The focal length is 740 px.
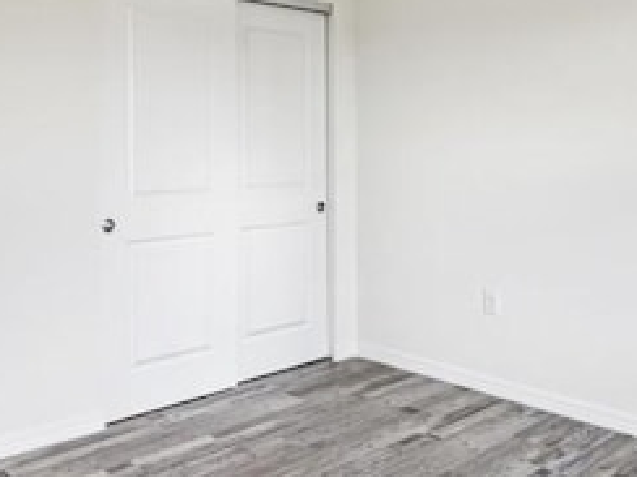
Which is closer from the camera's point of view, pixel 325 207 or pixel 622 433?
pixel 622 433

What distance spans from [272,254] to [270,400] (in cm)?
80

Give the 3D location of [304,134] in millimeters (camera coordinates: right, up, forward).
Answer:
(-82, 611, 4178)

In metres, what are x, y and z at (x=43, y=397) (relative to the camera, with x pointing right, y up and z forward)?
(-1.16, -0.65, 3.19)

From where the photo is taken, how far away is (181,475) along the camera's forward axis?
2942mm

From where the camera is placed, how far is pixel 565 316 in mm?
3464

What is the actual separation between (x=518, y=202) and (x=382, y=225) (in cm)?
92

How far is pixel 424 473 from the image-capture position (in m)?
2.95

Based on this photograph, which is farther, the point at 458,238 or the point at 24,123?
the point at 458,238

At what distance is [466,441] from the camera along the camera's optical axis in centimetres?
324

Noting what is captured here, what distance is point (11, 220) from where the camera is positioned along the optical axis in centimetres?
301

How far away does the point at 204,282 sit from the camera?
12.6ft

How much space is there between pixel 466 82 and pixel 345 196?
1021mm

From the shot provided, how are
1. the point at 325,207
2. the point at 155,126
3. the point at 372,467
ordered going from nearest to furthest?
the point at 372,467, the point at 155,126, the point at 325,207

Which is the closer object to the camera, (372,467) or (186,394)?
(372,467)

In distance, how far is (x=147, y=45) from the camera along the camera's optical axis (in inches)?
136

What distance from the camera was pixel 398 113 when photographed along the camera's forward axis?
4.08 m

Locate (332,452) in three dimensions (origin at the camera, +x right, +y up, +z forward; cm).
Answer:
(6, -86, 314)

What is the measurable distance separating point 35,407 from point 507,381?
7.20ft

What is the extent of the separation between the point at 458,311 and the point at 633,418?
0.98m

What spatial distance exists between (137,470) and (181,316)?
36.2 inches

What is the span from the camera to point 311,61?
164 inches

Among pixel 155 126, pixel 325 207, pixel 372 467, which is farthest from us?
pixel 325 207
